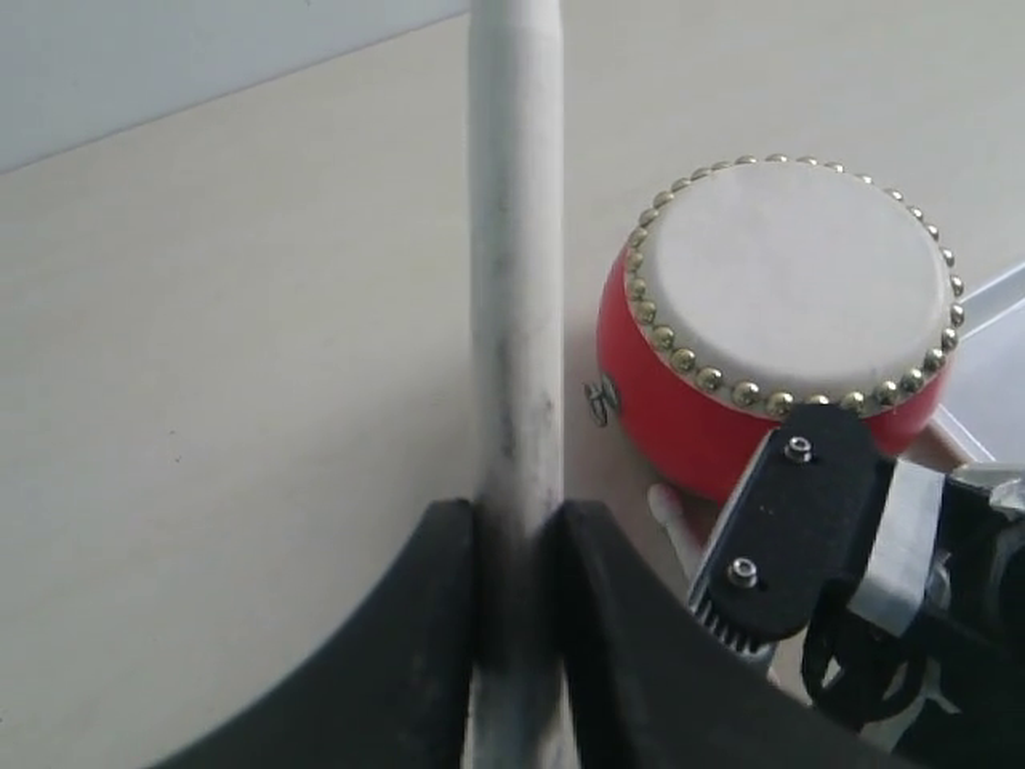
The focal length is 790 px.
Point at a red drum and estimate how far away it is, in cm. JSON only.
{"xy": [774, 284], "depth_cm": 28.6}
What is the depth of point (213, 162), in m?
0.495
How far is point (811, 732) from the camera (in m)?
0.063
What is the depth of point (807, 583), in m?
0.178
